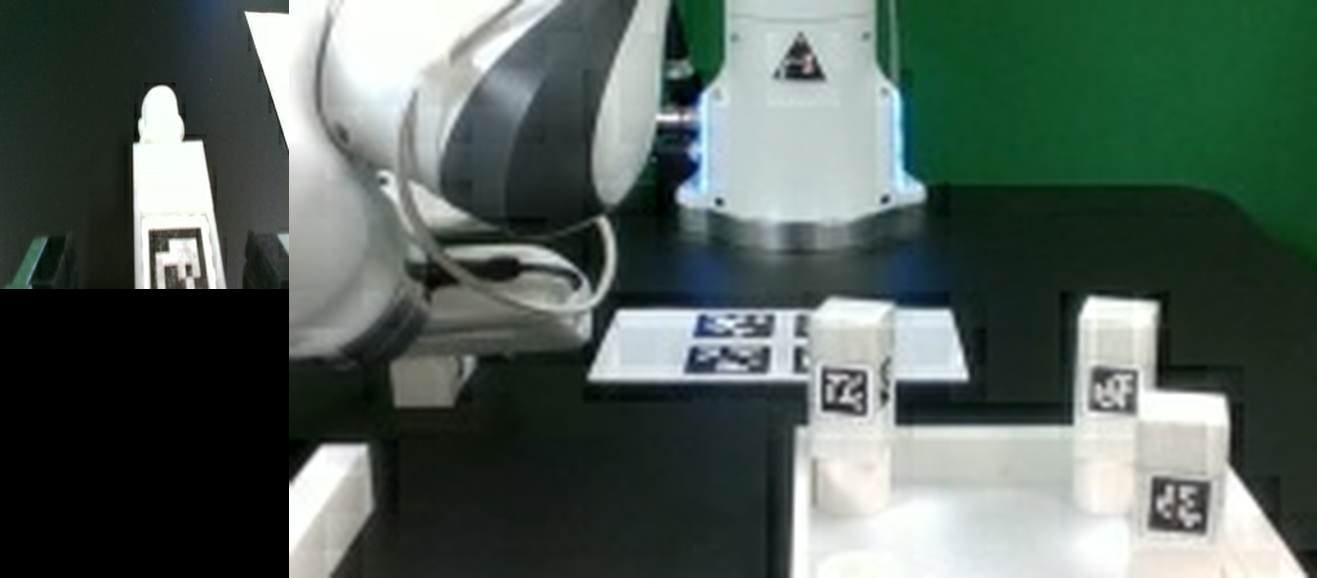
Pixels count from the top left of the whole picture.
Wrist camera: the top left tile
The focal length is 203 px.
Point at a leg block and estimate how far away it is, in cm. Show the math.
Position in the image: (168, 194)
Edge pixels: (133, 188), (210, 186)
Size in pixels = √((210 - 133)² + (188 - 186)²) = 77 px
Real size ≈ 3.0 cm
Depth = focal length × real size / size in pixels = 203 × 3.0 / 77 = 7.9 cm
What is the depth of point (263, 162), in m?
0.123
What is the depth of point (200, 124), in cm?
13.2
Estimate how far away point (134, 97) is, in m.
0.138
